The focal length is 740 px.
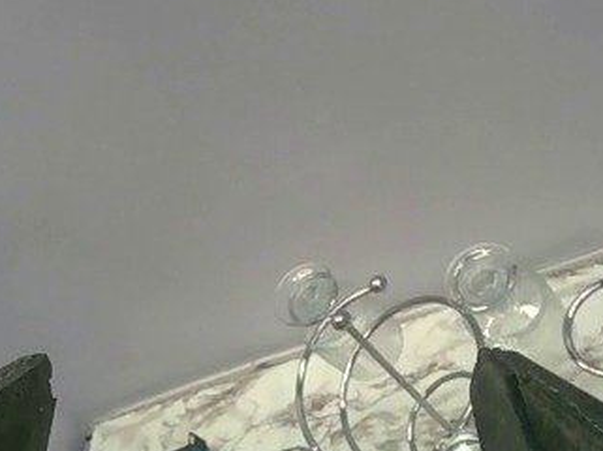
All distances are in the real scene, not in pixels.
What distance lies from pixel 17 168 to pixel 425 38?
1.365ft

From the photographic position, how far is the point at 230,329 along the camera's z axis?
93.0cm

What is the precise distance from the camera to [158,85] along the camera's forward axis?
0.66 meters

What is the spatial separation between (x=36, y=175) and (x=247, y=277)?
255 mm

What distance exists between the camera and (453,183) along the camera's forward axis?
2.381 feet

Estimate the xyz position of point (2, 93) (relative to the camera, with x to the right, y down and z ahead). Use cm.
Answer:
(-27.1, -12.0, 67.1)

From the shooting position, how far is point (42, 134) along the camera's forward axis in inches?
27.78

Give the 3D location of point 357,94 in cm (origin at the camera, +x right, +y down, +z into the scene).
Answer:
(4.9, -11.4, 65.6)

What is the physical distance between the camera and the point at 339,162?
71.5 centimetres

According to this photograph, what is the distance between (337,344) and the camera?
0.59 metres

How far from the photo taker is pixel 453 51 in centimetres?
61.9

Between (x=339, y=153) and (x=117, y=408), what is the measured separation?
0.60 metres

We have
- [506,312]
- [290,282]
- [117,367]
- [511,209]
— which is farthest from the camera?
[117,367]

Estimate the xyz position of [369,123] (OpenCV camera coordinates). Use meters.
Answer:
(0.061, -0.092, 0.678)

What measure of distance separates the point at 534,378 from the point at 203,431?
0.88m

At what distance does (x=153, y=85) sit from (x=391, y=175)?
0.789 ft

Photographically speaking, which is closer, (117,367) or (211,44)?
(211,44)

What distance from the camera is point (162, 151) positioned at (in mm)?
715

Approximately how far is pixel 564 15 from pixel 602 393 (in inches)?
13.24

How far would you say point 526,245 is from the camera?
2.577 feet

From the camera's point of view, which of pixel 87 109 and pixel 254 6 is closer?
pixel 254 6

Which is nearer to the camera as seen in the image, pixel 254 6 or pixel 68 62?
pixel 254 6

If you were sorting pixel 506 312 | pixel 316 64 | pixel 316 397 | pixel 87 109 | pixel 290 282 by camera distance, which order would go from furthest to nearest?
pixel 316 397
pixel 87 109
pixel 316 64
pixel 290 282
pixel 506 312
